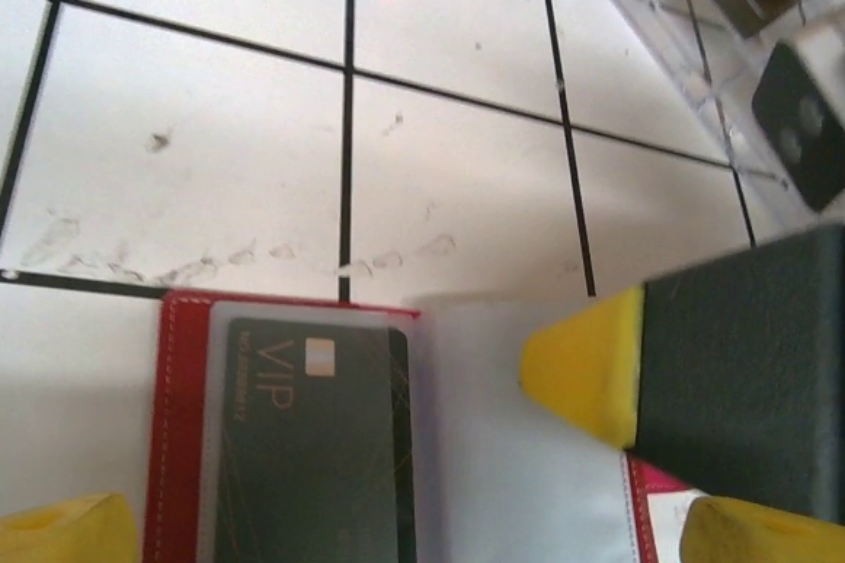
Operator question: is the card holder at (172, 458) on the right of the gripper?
nope
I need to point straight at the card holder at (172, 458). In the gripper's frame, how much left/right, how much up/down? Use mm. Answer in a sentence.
To center the card holder at (172, 458) on the tool axis, the gripper moves 62 millimetres left and 30 millimetres down.
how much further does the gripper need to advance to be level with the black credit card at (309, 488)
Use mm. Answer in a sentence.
The black credit card at (309, 488) is 50 millimetres ahead.
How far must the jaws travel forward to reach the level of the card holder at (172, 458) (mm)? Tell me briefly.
Around 50 millimetres to go.
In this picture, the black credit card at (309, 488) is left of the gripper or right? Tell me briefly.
Confirmed: left.
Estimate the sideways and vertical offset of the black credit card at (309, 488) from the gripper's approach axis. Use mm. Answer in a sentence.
The sideways and vertical offset from the gripper's axis to the black credit card at (309, 488) is 27 millimetres left and 40 millimetres down.
